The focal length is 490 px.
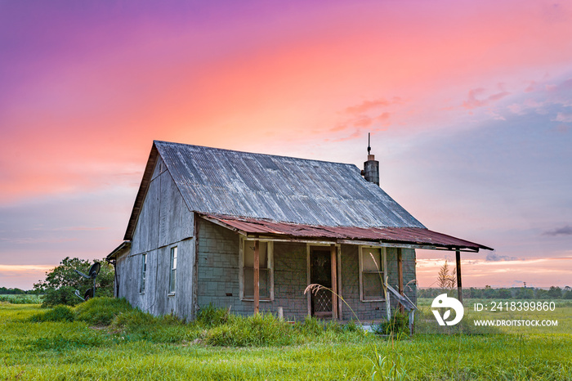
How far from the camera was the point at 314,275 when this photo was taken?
16.5m

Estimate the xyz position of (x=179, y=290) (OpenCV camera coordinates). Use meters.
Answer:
(-3.29, 3.08, 15.22)

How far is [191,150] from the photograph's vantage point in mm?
18703

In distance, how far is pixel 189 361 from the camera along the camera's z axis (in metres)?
8.31

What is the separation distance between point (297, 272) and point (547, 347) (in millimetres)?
7671

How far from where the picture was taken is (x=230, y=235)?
1497cm

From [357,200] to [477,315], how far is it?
25.6 ft

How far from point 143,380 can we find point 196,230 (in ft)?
25.1

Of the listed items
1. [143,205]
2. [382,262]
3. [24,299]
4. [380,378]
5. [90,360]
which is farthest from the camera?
[24,299]

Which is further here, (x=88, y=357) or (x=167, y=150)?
(x=167, y=150)

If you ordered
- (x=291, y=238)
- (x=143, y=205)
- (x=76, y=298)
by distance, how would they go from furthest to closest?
(x=76, y=298) → (x=143, y=205) → (x=291, y=238)

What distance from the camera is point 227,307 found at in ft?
47.3

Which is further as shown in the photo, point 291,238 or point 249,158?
point 249,158

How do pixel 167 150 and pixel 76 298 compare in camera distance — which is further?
pixel 76 298

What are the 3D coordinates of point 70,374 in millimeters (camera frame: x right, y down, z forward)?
(-3194, 2722, 7328)

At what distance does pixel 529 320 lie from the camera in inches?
461

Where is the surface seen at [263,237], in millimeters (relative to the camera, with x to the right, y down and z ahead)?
(-588, 1229, 12922)

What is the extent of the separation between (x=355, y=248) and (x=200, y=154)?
6745 mm

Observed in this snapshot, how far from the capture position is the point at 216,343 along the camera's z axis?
1098cm

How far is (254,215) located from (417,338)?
21.5ft

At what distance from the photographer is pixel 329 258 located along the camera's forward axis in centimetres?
1702

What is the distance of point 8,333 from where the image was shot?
13.4m

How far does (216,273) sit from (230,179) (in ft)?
13.6
